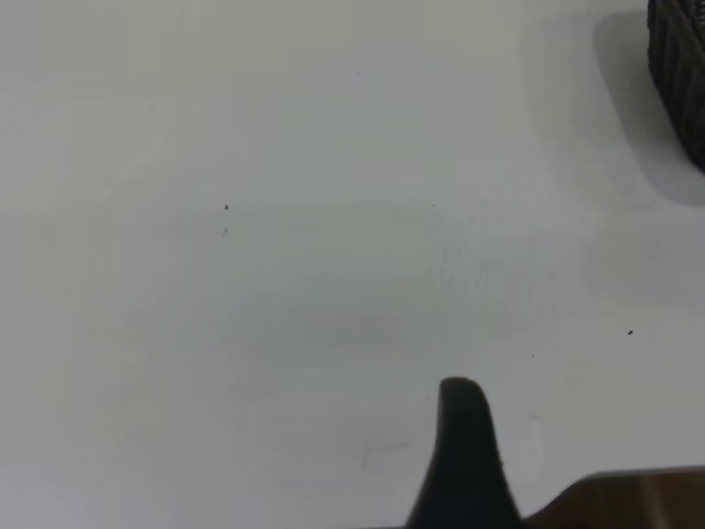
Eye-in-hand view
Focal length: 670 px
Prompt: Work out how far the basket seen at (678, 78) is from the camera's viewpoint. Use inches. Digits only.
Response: 20.0

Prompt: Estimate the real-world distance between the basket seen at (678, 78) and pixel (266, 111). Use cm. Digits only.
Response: 31.5

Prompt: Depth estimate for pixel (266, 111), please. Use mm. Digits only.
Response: 545

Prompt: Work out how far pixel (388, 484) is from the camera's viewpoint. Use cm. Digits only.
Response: 40.7

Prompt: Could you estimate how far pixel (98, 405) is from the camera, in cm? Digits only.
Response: 42.8

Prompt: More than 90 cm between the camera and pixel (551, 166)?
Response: no

